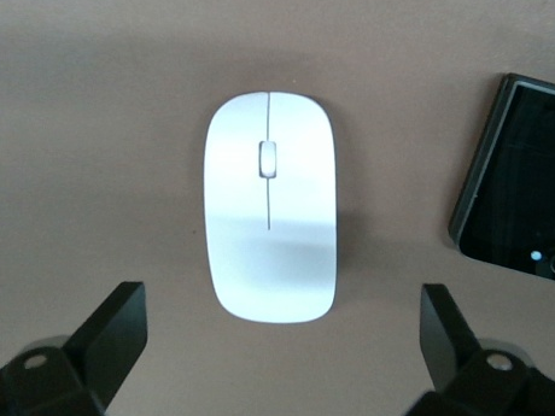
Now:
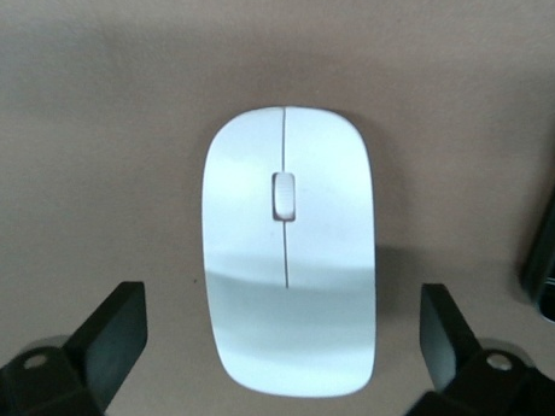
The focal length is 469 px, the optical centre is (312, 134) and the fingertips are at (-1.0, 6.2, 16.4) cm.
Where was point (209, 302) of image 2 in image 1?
[208, 243]
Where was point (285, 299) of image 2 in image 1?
[266, 241]
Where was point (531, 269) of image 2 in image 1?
[455, 219]
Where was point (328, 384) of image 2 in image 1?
[298, 313]
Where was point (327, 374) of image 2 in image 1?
[298, 305]
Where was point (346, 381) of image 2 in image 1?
[312, 311]
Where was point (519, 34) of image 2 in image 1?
[446, 41]
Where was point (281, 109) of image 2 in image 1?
[266, 93]
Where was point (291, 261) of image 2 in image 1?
[272, 209]
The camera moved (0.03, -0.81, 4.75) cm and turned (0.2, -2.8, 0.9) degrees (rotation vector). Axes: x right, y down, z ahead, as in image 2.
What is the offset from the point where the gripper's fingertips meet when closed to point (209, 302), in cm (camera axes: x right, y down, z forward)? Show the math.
Same point in image 1: (208, 243)
Lens distortion: small
With the camera's turn undone = (208, 243) rotated by (-0.2, 2.8, -0.9) degrees = (233, 245)
Shift in y = 245 - 302 = -57 px
Pixels from centre = 245 - 134 = 111 px
Depth = (focal length * move down - pixels from centre * move ahead) / shift = (469 * (-0.81) - 111 * 4.75) / (-57) = (-379.89 - 527.25) / (-57) = -907.14 / (-57) = 15.9 cm
Right of the camera = (x - centre x) * depth / focal length = (209 - 312) * 15.9 / 469 = -3.5 cm
Down from the camera = (y - centre y) * depth / focal length = (302 - 134) * 15.9 / 469 = 5.7 cm
Offset = (right, down, depth) - fingertips = (-3.5, 5.7, 15.9) - (-1.0, 6.2, 16.4) = (-2.5, -0.5, -0.5) cm
If I closed now, would that point be between the fingertips? maybe
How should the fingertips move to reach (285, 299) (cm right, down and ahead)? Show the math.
Same point in image 1: (266, 241)
Lens distortion: small
With the camera's turn undone = (266, 241) rotated by (-0.2, 2.8, -0.9) degrees = (291, 243)
Shift in y = 243 - 299 = -56 px
Pixels from centre = 243 - 134 = 109 px
Depth = (focal length * move down - pixels from centre * move ahead) / shift = (469 * (-0.81) - 109 * 4.75) / (-56) = (-379.89 - 517.75) / (-56) = -897.64 / (-56) = 16.0 cm
Right of the camera = (x - centre x) * depth / focal length = (285 - 312) * 16.0 / 469 = -0.9 cm
Down from the camera = (y - centre y) * depth / focal length = (299 - 134) * 16.0 / 469 = 5.6 cm
Offset = (right, down, depth) - fingertips = (-0.9, 5.6, 16.0) - (-1.0, 6.2, 16.4) = (0.1, -0.6, -0.4) cm
If I closed now, would that point be between the fingertips? yes
